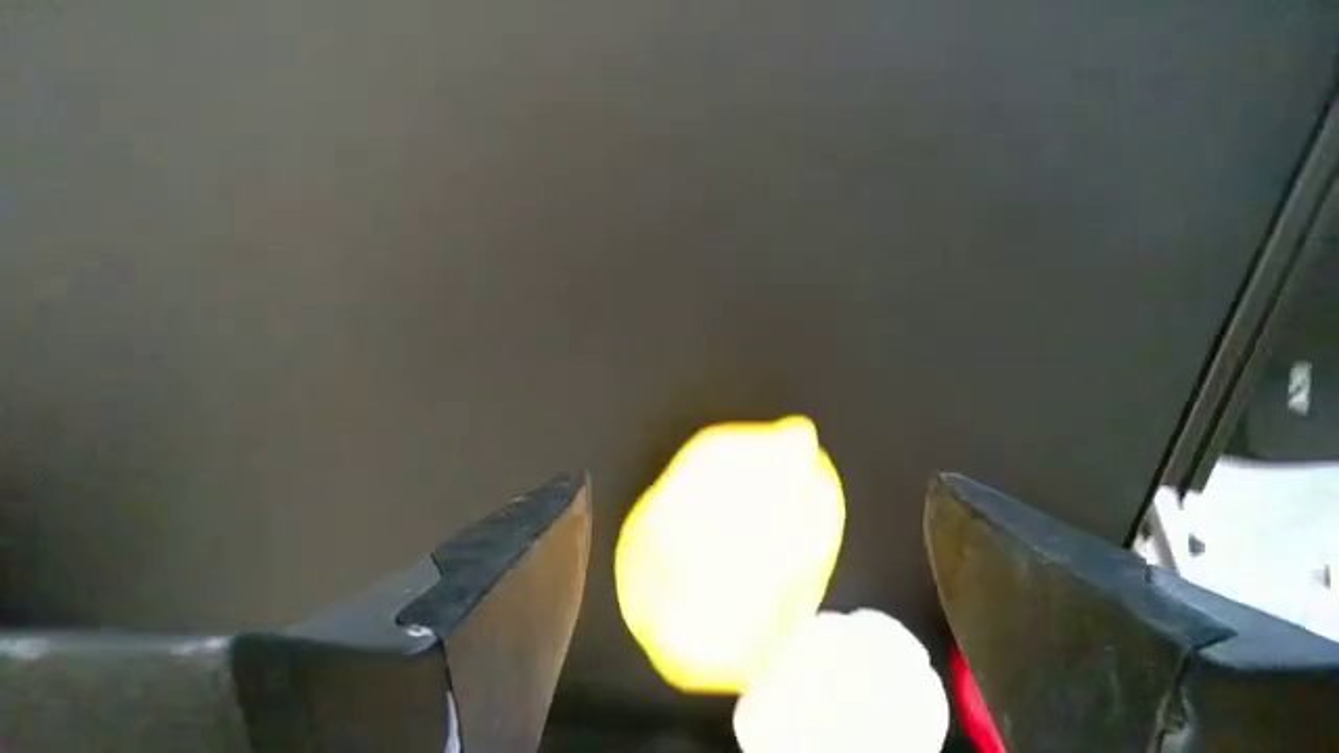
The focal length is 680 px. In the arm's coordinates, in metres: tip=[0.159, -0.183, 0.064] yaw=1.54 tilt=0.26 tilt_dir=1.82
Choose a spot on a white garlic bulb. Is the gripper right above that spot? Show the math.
White garlic bulb: at (842, 680)
Where the gripper would land: (643, 378)
Offset right in the picture ≈ 0.044 m
Offset up in the picture ≈ -0.077 m
Picture right, in the arm's axes = (cos(yaw), sin(yaw)) = (cos(1.54), sin(1.54)) = (0.031, 1.000)
Picture up, in the arm's axes = (-sin(yaw), cos(yaw)) = (-1.000, 0.031)
Move = offset right × picture right + offset up × picture up = 0.044 × (0.031, 1.000) + (-0.077) × (-1.000, 0.031) = (0.078, 0.042) m
Target = tip + move = (0.159, -0.183) + (0.078, 0.042) = (0.237, -0.141) m
Distance to move = √(0.078² + 0.042²) = 0.089 m
Lined up (within 0.02 m)? 0.089 ≥ 0.02, so no
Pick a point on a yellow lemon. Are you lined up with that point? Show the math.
Yellow lemon: at (729, 549)
Where the gripper would land: (643, 378)
Offset right in the picture ≈ 0.014 m
Offset up in the picture ≈ -0.035 m
Picture right, in the arm's axes = (cos(yaw), sin(yaw)) = (cos(1.54), sin(1.54)) = (0.031, 1.000)
Picture up, in the arm's axes = (-sin(yaw), cos(yaw)) = (-1.000, 0.031)
Move = offset right × picture right + offset up × picture up = 0.014 × (0.031, 1.000) + (-0.035) × (-1.000, 0.031) = (0.035, 0.013) m
Target = tip + move = (0.159, -0.183) + (0.035, 0.013) = (0.194, -0.170) m
Distance to move = √(0.035² + 0.013²) = 0.037 m
Lined up (within 0.02 m)? 0.037 ≥ 0.02, so no
